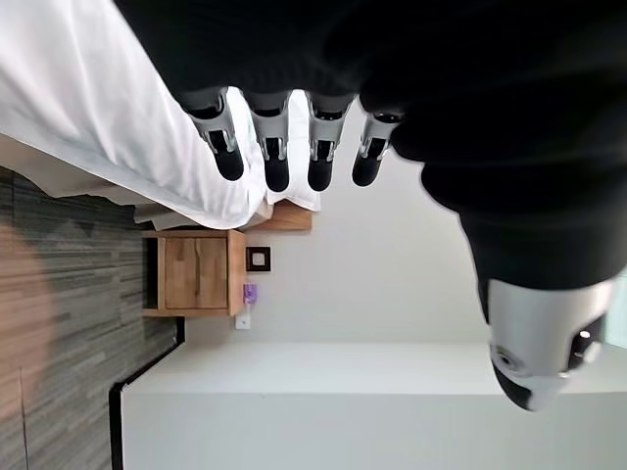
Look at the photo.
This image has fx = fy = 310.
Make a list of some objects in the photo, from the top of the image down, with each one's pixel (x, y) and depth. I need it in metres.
- bed with white bedding: [84, 109]; 0.309 m
- dark square picture frame: [250, 251]; 1.664 m
- wooden nightstand: [201, 273]; 1.355 m
- purple object: [250, 289]; 1.592 m

